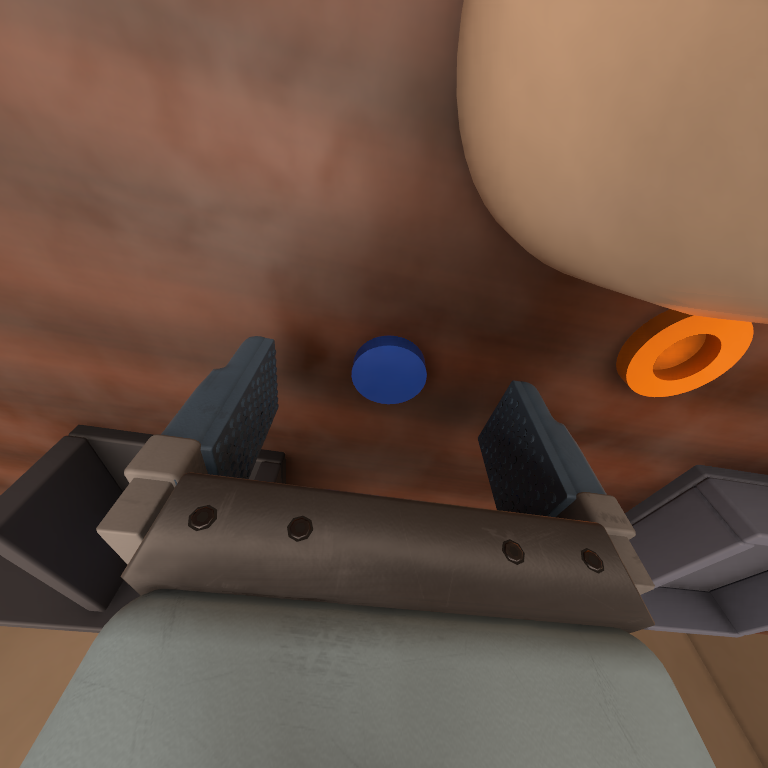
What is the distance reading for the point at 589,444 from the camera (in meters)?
0.177

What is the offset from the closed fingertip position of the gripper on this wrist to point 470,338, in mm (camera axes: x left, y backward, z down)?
(-36, -2, -24)

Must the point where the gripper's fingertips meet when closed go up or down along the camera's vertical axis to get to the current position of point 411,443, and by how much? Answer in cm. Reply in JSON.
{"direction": "down", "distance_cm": 3.1}

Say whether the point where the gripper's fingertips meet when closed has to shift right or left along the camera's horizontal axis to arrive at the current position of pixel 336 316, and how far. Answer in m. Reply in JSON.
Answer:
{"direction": "left", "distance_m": 0.022}

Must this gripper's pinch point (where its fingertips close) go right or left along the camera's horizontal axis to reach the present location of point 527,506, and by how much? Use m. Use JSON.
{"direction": "right", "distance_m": 0.046}

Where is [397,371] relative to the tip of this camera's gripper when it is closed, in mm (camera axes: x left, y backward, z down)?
(-4, -4, -10)

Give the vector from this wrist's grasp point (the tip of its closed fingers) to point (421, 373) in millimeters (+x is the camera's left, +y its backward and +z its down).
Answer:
(-15, -5, -9)

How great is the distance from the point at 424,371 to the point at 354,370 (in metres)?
0.031

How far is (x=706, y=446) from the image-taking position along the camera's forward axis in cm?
17.5

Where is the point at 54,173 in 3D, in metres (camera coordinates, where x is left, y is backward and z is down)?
(0.106, -0.097, -0.068)

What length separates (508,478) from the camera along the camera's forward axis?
0.114 metres

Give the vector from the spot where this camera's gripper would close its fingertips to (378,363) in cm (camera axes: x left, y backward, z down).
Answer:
(0.5, -0.2, -1.4)

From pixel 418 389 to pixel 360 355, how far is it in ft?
0.106

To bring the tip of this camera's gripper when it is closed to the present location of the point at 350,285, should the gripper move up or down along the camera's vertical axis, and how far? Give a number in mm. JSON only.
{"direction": "up", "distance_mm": 43}

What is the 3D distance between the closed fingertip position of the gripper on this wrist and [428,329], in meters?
0.033

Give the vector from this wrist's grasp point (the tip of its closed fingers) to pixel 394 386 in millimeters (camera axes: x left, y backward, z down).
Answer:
(-3, -10, -3)

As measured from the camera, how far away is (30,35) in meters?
0.078

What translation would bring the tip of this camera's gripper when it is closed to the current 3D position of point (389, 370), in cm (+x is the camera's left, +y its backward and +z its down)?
(0.0, -0.4, -1.1)

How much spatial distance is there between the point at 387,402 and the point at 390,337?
34mm

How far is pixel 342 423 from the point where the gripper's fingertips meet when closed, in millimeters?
50
